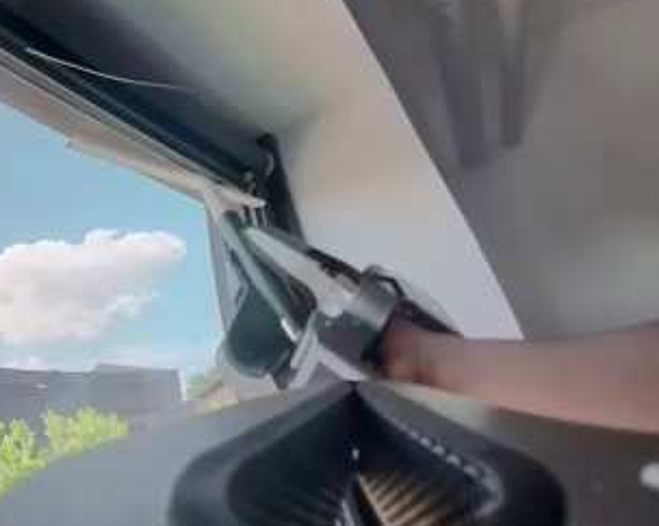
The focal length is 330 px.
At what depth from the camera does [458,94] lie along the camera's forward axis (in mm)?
929

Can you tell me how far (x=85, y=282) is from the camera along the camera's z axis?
0.357m

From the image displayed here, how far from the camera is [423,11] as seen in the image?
624 millimetres

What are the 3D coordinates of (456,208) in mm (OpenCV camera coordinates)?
(174, -72, 427)

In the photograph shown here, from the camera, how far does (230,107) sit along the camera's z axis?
1.668 feet

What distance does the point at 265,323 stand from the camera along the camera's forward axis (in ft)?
0.824

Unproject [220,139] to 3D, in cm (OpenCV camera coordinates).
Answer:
(-16.3, -18.0, 44.8)

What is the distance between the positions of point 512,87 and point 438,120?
29.1 cm

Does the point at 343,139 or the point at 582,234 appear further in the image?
the point at 582,234

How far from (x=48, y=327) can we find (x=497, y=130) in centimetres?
144.3

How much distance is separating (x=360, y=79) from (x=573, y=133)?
1158 millimetres

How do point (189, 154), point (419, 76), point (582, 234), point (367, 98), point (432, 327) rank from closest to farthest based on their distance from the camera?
point (432, 327) < point (189, 154) < point (367, 98) < point (419, 76) < point (582, 234)

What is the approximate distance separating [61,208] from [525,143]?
152.6 cm

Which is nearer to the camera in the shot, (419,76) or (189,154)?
(189,154)

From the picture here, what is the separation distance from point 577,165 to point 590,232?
0.288 metres

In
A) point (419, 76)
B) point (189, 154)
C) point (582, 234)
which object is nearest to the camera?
point (189, 154)

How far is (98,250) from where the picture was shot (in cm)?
38.4

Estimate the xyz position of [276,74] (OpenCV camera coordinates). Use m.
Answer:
(-0.087, -0.303, 0.473)

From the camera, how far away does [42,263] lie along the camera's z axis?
0.313 metres

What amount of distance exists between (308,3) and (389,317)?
1.415 ft

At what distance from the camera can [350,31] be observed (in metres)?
0.430

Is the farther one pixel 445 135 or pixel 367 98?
pixel 445 135

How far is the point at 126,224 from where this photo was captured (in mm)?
433
